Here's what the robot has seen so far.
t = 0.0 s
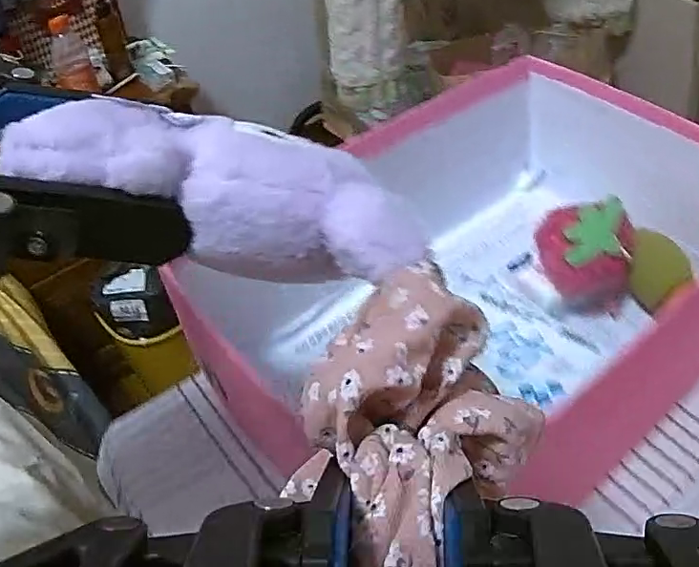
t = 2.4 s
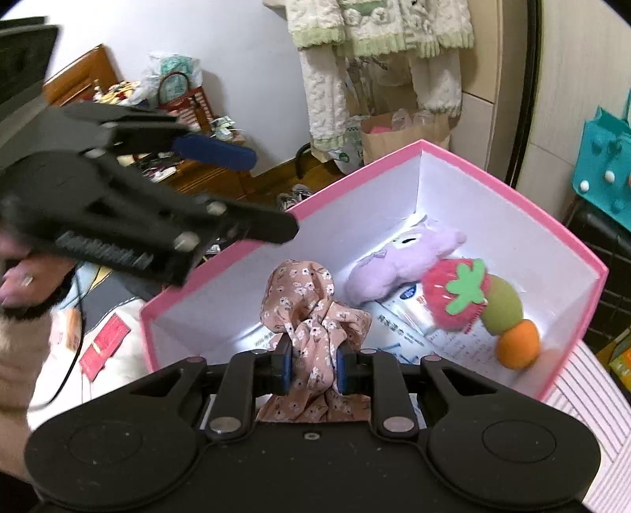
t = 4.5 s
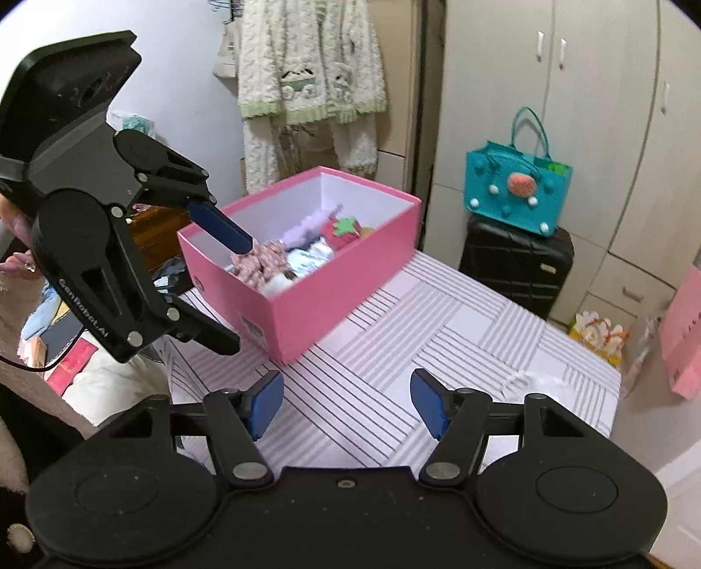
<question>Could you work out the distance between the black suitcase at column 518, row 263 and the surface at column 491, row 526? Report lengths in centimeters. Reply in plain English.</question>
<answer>I get 98.0 cm.</answer>
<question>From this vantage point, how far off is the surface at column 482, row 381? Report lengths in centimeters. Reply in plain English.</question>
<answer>Its depth is about 35.4 cm.</answer>
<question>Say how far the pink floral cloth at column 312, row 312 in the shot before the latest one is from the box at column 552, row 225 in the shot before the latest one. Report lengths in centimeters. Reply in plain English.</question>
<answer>Around 19.3 cm, point to point.</answer>
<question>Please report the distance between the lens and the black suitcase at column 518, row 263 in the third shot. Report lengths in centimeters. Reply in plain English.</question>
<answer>Depth: 87.5 cm.</answer>
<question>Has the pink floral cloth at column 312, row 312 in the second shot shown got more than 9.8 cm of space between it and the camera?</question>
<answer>Yes</answer>
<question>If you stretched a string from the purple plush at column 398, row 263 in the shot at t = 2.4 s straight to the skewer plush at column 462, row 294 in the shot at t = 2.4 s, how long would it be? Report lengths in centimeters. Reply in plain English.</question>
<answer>6.1 cm or so.</answer>
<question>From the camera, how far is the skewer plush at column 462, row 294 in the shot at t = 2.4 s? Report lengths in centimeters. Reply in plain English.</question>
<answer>Approximately 20.0 cm.</answer>
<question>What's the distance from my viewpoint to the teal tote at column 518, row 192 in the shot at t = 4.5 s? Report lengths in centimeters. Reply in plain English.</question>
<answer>It's roughly 77.2 cm from the lens.</answer>
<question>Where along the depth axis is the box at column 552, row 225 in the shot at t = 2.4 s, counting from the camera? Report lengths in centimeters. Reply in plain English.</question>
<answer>The box at column 552, row 225 in the shot at t = 2.4 s sits about 16.5 cm away.</answer>
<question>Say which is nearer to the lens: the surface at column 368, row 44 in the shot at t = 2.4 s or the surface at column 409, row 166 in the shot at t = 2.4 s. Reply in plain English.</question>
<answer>I'd say the surface at column 409, row 166 in the shot at t = 2.4 s.</answer>
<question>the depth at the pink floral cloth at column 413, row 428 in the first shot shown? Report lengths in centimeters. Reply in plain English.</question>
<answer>The camera is 13.3 cm from the pink floral cloth at column 413, row 428 in the first shot shown.</answer>
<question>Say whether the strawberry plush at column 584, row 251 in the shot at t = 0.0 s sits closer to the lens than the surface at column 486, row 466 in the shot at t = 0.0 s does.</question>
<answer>No</answer>
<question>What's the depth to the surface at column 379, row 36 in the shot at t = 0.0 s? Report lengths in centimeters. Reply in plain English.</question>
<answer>Approximately 101.5 cm.</answer>
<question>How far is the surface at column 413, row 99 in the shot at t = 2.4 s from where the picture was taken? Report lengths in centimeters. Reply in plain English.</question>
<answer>It's roughly 98.2 cm from the lens.</answer>
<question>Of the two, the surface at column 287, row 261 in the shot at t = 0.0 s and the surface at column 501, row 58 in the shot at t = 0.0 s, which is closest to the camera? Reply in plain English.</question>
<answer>The surface at column 287, row 261 in the shot at t = 0.0 s, it seems.</answer>
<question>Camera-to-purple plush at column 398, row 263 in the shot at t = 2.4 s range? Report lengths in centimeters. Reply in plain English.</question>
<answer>The camera is 23.9 cm from the purple plush at column 398, row 263 in the shot at t = 2.4 s.</answer>
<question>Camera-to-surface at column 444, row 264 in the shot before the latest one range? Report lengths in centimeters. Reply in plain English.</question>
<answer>That's 22.1 cm.</answer>
